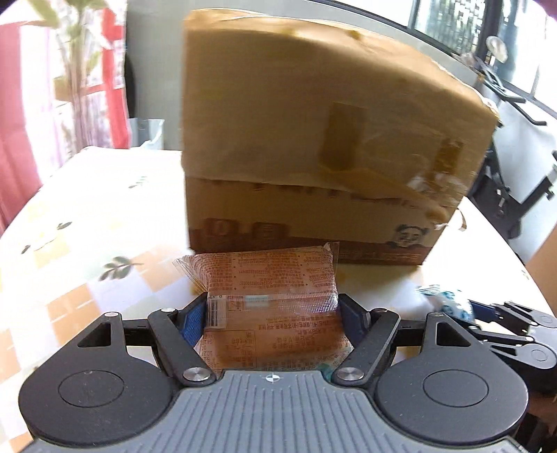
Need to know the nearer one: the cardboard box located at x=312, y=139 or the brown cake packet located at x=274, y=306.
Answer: The brown cake packet.
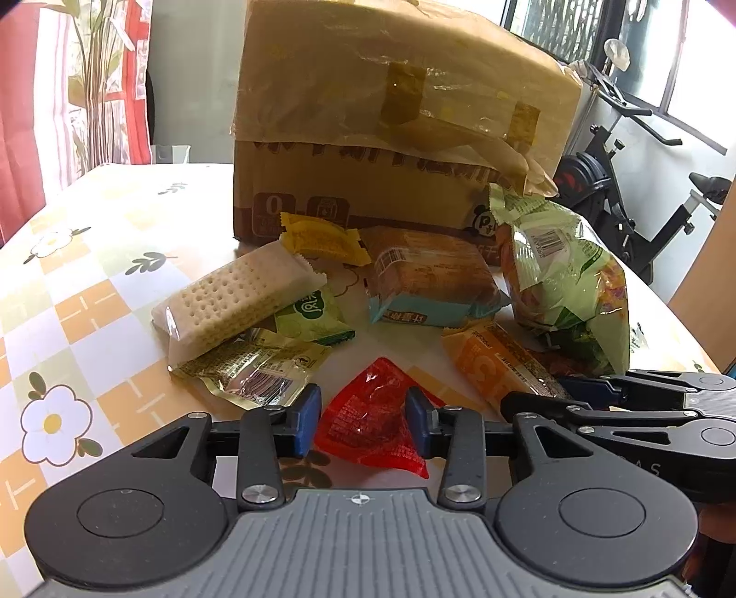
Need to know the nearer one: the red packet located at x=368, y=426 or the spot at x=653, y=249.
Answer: The red packet located at x=368, y=426.
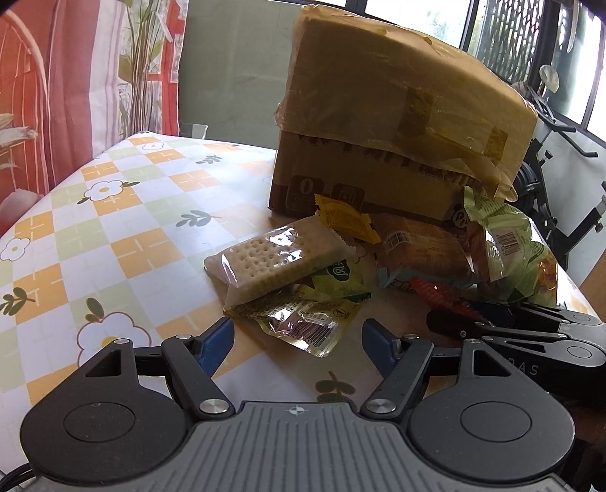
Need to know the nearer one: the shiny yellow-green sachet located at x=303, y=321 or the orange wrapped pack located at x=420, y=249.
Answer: The shiny yellow-green sachet.
